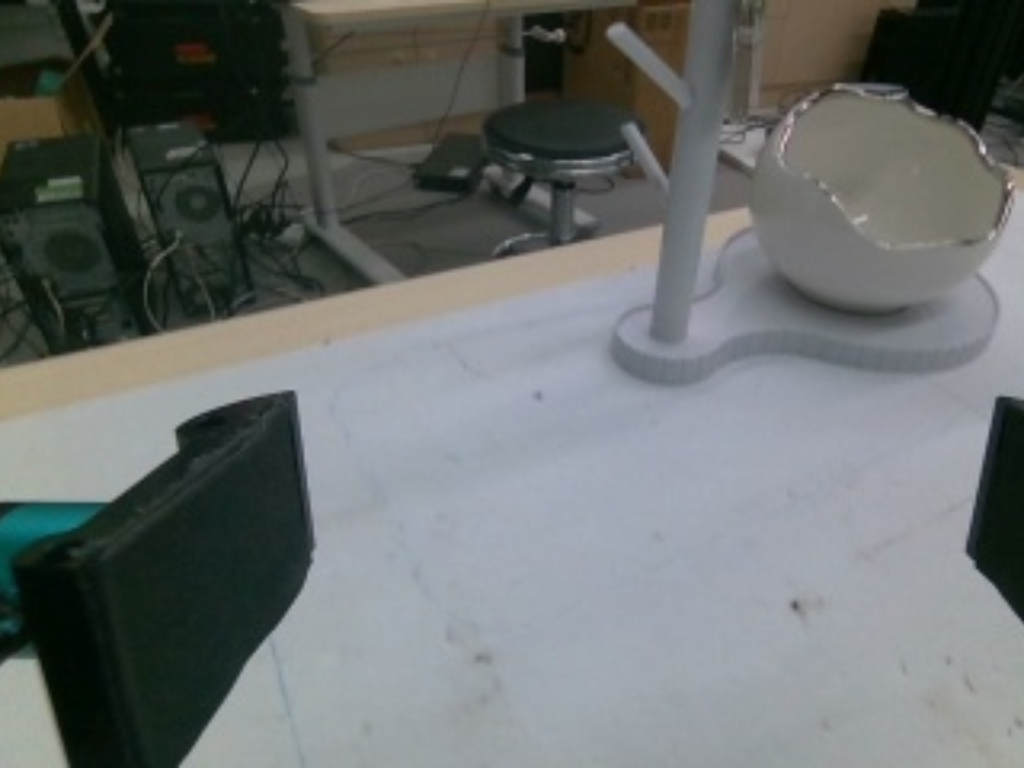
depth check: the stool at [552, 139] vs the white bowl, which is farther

stool

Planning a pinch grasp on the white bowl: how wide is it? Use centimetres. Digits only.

13

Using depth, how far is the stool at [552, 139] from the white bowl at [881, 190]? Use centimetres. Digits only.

92

